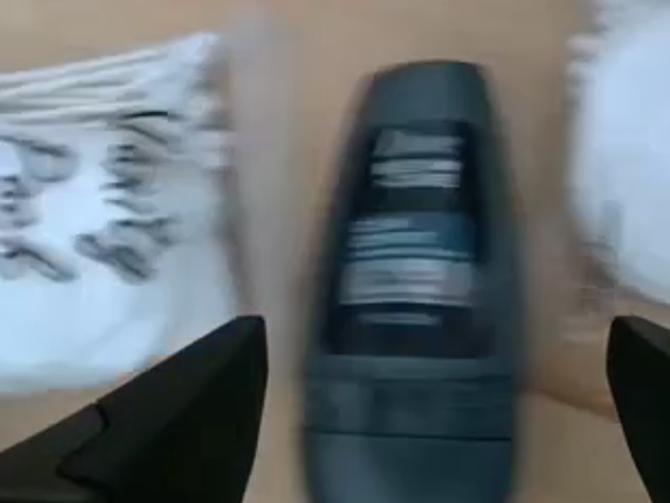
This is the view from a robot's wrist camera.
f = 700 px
the surface at <125, 241> vs the surface at <497, 407> nearer: surface at <497, 407>
direct distance the surface at <497, 407>–the surface at <460, 173> (m): 0.05
the surface at <460, 173> depth value (m): 0.14
spatial distance the surface at <78, 52> to the surface at <125, 241> (m): 0.07
the surface at <78, 52> distance to camera (m): 0.19
camera proximity the surface at <46, 362> vs the surface at <402, 321>: surface at <402, 321>
viewer distance to the surface at <445, 222> (m): 0.14
